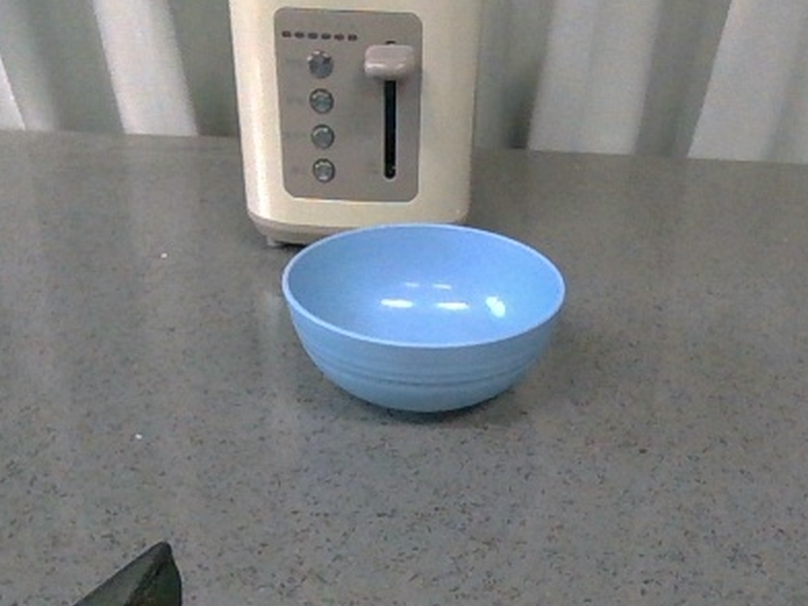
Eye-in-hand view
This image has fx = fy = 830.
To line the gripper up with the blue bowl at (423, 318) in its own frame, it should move 1.6 cm to the left and 11.6 cm down.
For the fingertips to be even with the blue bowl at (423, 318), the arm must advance 33.5 cm.
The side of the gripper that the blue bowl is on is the left.
